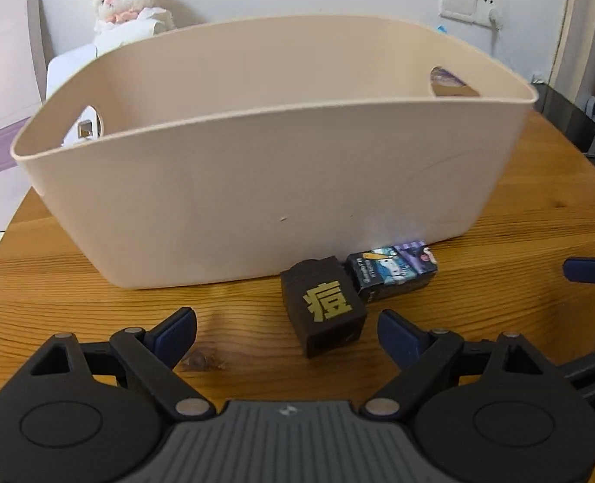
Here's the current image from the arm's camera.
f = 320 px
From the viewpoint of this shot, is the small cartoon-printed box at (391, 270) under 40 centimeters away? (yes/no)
yes
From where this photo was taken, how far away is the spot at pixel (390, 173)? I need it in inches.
About 5.4 inches.
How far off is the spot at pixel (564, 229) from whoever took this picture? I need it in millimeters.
The depth is 223 millimeters.
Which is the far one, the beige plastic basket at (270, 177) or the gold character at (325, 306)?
Farther: the gold character
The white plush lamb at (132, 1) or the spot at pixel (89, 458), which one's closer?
The spot at pixel (89, 458) is the nearer one.
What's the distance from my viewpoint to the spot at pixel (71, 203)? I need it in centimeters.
Estimated at 11.4 centimeters.
